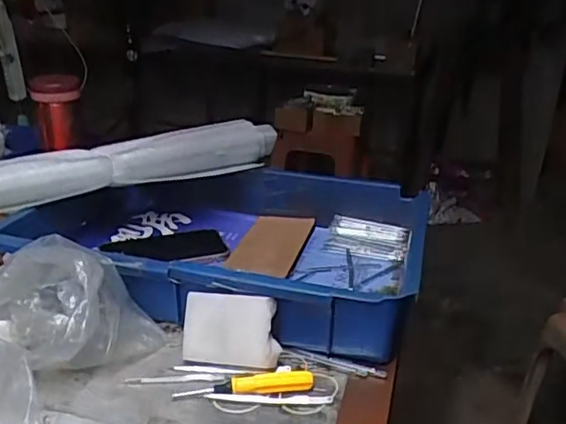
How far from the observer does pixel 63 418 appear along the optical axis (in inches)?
17.50

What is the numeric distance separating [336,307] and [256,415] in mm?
110

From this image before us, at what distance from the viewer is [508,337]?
5.107 ft

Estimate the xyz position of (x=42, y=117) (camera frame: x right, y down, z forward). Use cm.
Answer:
(-30.7, -12.0, 72.0)

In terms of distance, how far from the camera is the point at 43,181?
1.956ft

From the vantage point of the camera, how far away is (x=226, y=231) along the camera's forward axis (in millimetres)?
745

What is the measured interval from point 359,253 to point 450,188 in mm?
1432

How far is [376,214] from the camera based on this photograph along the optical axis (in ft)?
2.37

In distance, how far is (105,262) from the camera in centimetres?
50.5

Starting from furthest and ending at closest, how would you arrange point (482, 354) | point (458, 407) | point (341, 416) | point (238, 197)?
1. point (482, 354)
2. point (458, 407)
3. point (238, 197)
4. point (341, 416)

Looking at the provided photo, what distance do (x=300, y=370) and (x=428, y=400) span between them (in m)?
0.96

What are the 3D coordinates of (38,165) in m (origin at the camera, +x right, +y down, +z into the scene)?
(-0.263, -0.050, 0.609)

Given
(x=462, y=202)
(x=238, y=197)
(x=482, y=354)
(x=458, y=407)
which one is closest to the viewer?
(x=238, y=197)

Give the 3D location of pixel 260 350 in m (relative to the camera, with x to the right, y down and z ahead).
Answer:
(-0.019, 0.119, 0.488)

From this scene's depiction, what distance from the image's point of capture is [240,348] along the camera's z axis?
485 mm

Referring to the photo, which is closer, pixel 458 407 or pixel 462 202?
pixel 458 407

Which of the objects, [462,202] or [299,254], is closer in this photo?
[299,254]

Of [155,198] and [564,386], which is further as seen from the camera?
[564,386]

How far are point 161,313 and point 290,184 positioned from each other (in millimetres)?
262

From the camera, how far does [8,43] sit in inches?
66.34

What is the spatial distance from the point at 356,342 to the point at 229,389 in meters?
0.12

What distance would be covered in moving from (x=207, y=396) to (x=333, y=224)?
1.060 ft

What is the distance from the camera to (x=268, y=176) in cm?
72.9
